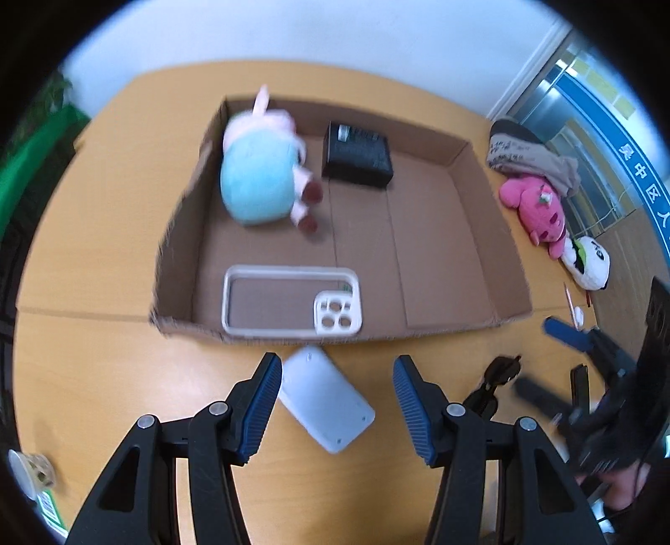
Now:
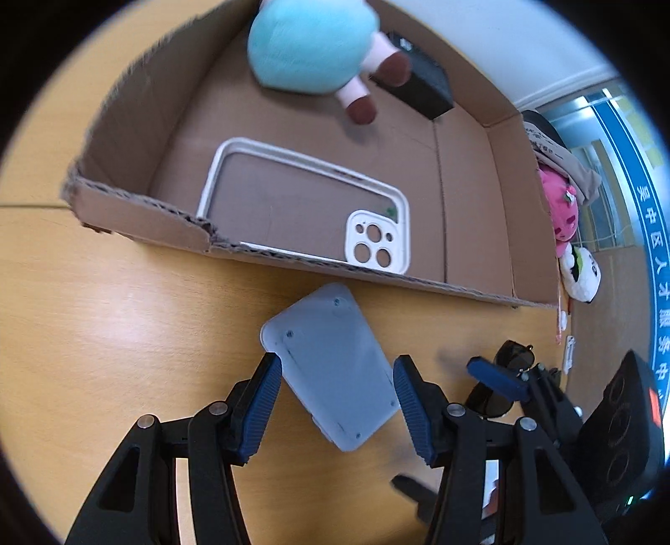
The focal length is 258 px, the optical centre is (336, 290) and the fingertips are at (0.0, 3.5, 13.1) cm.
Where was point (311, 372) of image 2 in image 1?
[301, 403]
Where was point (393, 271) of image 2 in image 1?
[351, 330]
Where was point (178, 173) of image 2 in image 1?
[206, 293]
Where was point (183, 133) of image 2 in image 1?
[202, 266]
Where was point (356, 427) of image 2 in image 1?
[337, 436]
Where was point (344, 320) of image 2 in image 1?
[319, 368]
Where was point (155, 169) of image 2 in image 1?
[192, 294]
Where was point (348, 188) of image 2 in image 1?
[312, 280]
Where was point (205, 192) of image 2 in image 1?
[223, 305]
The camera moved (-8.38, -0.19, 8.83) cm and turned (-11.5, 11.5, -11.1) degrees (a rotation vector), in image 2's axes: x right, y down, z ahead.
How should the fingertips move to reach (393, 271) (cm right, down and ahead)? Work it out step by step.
Same point in image 1: (351, 330)
Lens distortion: small
With the camera's turn undone = (351, 330) rotated by (11.5, -11.5, 11.1) degrees = (296, 275)
Disparity in x = 296 - 393 = -97 px
Pixels from centre = 296 - 336 = -40 px
Depth = (focal length * move right - pixels from centre * move ahead) / disparity = (258 * (-8.38) - (-40) * 8.83) / (-97) = (-2162.04 - (-353.2)) / (-97) = -1808.84 / (-97) = 18.6 cm
Right of the camera = (x - centre x) * depth / focal length = (393 - 336) * 18.6 / 258 = 4.1 cm
Down from the camera = (y - centre y) * depth / focal length = (271 - 290) * 18.6 / 258 = -1.4 cm
Offset = (right, down, depth) - fingertips = (4.1, -1.4, 18.6) - (0.0, 3.5, 13.1) = (4.1, -4.9, 5.5) cm
If I closed now, would that point be between the fingertips? no
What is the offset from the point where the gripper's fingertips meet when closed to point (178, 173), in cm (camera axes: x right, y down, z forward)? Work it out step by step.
Same point in image 1: (206, 293)
Lens distortion: too large to triangulate
Estimated depth ~ 12.5 cm
Right of the camera ~ -9.7 cm
Down from the camera ~ -7.2 cm
Offset = (right, down, depth) - fingertips = (-9.7, -7.2, 12.5) - (0.0, 3.5, 13.1) = (-9.7, -10.7, -0.6) cm
If I closed now, would that point be between the fingertips? no
